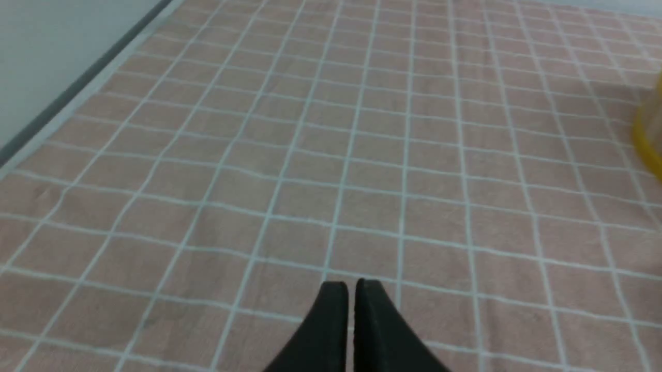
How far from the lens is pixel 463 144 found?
409mm

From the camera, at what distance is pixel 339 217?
33.5 centimetres

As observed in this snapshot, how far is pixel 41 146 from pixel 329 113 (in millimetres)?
236

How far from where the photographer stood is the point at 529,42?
56.8cm

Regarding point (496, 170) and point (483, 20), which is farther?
point (483, 20)

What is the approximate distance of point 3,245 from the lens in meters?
0.297

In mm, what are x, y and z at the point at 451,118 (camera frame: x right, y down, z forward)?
(111, -69, 438)

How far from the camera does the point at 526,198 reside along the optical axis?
1.196 feet

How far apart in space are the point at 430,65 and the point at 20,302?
0.422 metres

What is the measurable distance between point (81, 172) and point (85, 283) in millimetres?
106

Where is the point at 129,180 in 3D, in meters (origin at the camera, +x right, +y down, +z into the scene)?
(-0.152, -0.009, 0.348)

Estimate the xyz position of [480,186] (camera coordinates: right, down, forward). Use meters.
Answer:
(0.116, -0.004, 0.371)

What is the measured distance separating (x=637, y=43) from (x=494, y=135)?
0.318 metres

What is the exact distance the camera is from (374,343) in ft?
0.280

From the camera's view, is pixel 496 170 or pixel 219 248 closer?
pixel 219 248

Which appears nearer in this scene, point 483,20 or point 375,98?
point 375,98

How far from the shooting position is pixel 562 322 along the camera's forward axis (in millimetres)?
285

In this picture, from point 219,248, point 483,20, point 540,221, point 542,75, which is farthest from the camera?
point 483,20

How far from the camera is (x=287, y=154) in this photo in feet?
1.254

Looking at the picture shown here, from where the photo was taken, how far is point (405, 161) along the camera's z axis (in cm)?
38.7

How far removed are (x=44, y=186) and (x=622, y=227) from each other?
0.423 metres

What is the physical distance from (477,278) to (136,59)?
0.387 metres

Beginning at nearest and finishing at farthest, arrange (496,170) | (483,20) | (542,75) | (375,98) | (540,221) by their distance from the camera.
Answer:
(540,221)
(496,170)
(375,98)
(542,75)
(483,20)
